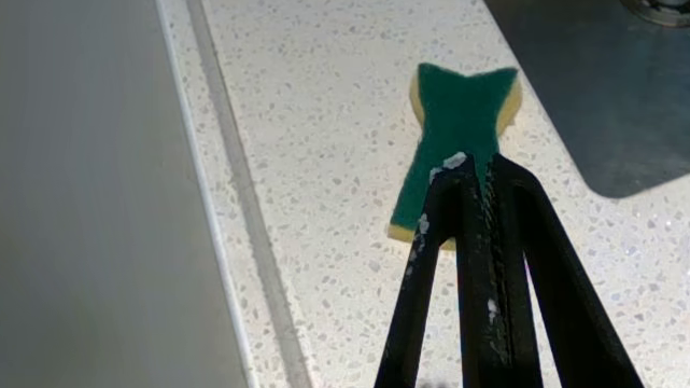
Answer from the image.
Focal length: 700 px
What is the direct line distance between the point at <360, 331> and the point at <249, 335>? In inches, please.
About 2.3 inches.
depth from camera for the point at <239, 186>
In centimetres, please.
The camera is 32.2 centimetres from the point at <239, 186>.
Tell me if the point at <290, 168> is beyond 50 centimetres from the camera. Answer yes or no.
no
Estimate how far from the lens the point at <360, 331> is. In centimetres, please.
About 31.4 centimetres from the camera.
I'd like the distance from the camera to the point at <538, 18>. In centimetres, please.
Somewhere near 67.4 centimetres.
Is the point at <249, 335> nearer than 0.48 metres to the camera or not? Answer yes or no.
yes
